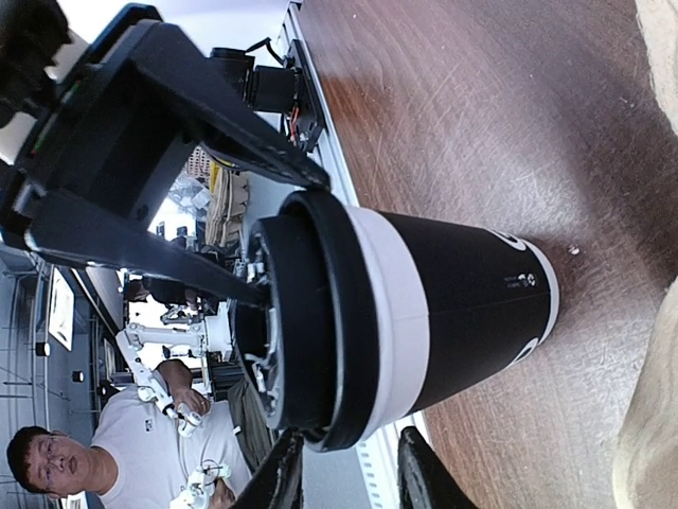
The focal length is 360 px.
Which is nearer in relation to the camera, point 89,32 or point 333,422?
point 333,422

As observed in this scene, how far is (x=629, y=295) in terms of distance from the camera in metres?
0.113

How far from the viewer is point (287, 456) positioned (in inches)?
2.94

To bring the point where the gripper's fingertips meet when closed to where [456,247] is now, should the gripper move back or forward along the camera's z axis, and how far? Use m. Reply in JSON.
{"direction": "forward", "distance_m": 0.024}

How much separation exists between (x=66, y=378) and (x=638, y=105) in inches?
214.27

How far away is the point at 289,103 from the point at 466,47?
0.963ft

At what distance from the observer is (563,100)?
0.444ft

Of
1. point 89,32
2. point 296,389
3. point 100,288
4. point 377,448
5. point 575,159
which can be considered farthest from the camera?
point 100,288

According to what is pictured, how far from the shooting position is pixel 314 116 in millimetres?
393

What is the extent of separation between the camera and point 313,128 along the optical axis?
0.395m

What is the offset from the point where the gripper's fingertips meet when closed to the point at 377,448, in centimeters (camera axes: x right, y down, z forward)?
(2.9, 12.4, 20.1)

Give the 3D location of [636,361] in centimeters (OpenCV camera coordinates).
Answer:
(11.9, 4.4, 10.8)

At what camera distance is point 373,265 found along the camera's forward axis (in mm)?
92

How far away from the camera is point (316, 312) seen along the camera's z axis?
0.287ft

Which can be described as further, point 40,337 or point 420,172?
point 40,337

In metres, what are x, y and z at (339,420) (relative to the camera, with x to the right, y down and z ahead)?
(-0.001, 0.043, 0.085)

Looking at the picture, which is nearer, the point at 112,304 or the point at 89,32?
the point at 89,32

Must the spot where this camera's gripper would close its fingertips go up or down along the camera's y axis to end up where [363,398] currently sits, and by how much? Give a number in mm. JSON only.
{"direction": "up", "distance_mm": 18}

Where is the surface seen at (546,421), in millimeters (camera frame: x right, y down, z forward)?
(101, 85, 147)

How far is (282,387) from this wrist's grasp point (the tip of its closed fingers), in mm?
27

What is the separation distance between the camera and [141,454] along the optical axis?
2.613ft

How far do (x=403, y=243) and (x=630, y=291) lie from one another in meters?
0.101

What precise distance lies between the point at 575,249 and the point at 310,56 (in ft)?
1.375

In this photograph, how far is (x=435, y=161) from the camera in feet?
0.736

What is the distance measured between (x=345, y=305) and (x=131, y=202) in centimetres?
10.2

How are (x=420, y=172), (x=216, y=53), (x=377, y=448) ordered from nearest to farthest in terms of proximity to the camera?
(x=420, y=172)
(x=377, y=448)
(x=216, y=53)

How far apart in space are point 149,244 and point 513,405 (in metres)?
0.185
